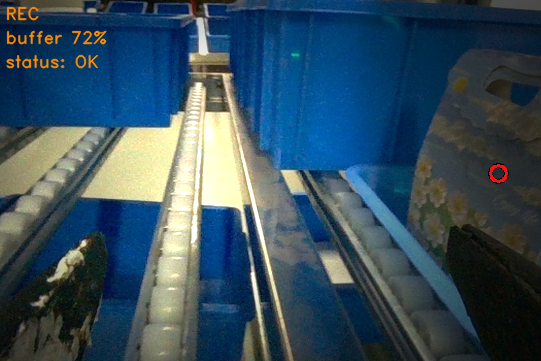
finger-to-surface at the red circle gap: 0.230 meters.
